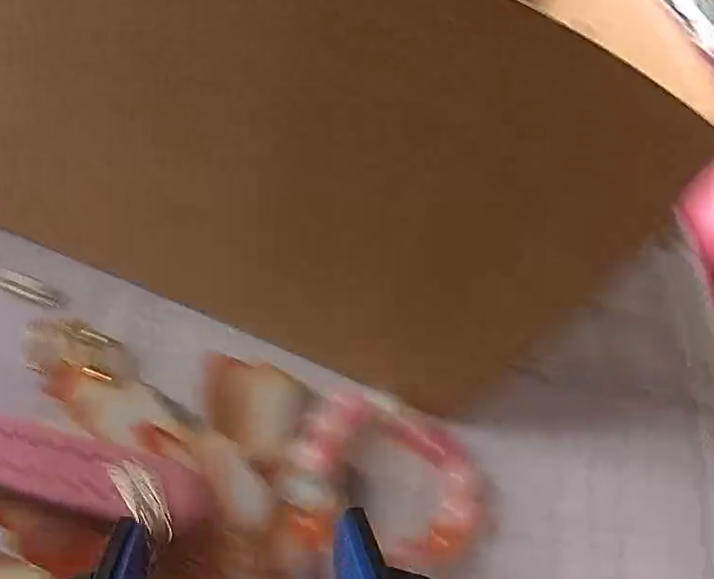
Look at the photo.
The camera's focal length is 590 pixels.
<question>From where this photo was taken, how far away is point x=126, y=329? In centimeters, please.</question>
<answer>16.5 cm</answer>
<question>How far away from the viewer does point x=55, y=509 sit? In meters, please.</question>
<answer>0.124 m</answer>
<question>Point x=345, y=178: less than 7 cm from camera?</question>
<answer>Nope</answer>
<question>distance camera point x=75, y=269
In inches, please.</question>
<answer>6.7 in</answer>
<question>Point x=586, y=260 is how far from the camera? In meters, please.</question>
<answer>0.121 m</answer>
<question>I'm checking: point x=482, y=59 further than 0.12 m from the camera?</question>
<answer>Nope</answer>
